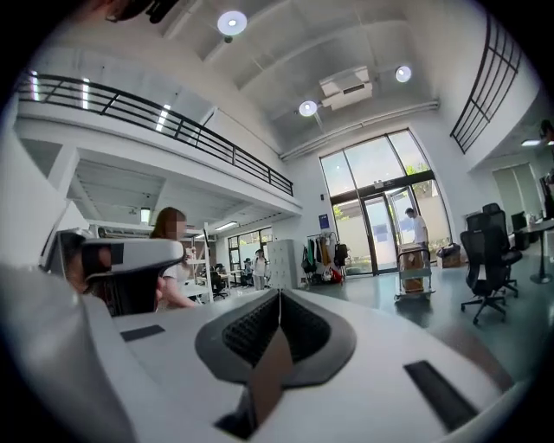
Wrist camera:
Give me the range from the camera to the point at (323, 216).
4.16 m
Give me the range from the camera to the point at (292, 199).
4.07 m
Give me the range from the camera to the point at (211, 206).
3.41 m
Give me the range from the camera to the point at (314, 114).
3.50 m
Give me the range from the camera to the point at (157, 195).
2.22 m
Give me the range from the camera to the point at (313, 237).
4.13 m
